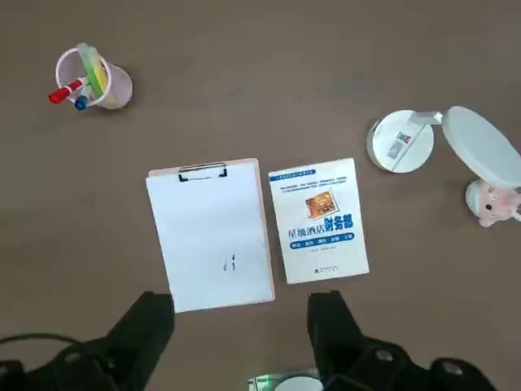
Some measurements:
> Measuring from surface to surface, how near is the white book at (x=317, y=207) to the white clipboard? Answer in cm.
1.8
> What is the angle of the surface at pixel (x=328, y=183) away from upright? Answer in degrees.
89
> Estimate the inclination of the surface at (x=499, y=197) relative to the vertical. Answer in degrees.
41
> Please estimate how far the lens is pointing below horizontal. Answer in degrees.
80
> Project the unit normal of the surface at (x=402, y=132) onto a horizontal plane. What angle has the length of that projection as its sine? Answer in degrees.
4
